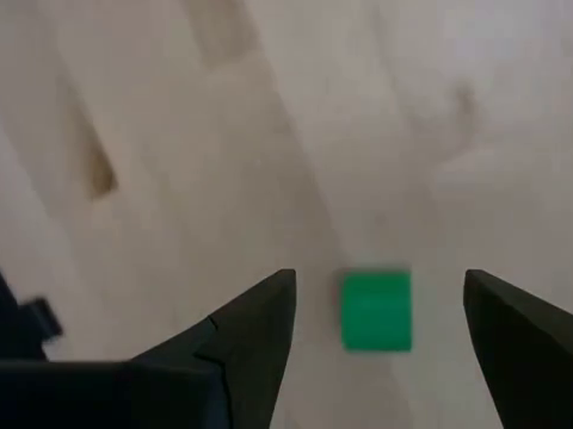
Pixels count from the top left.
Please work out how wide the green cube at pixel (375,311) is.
3.1 cm.
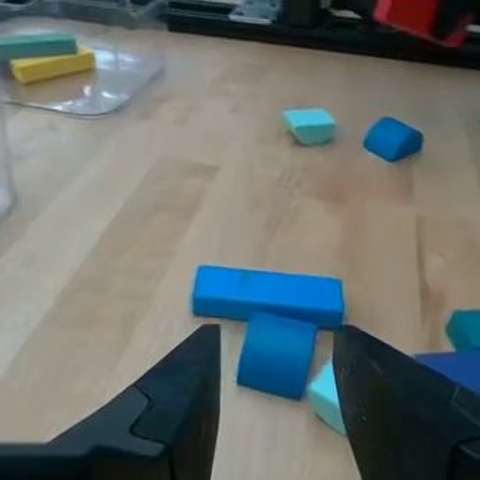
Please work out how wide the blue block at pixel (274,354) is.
3.2 cm.
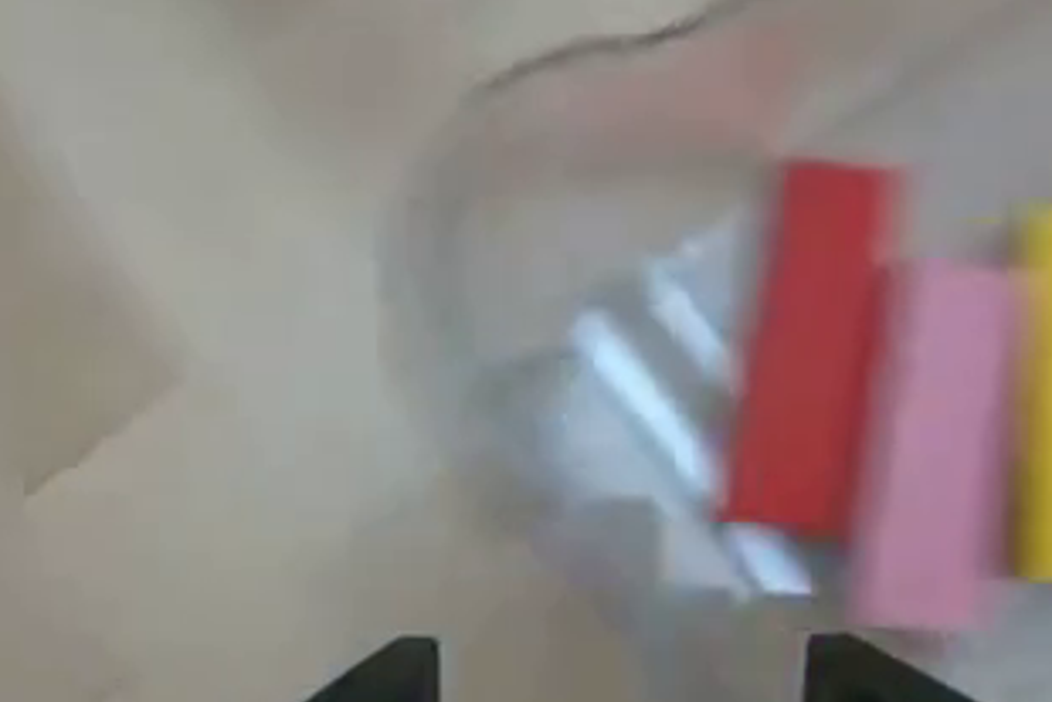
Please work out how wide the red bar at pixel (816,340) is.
2.5 cm.
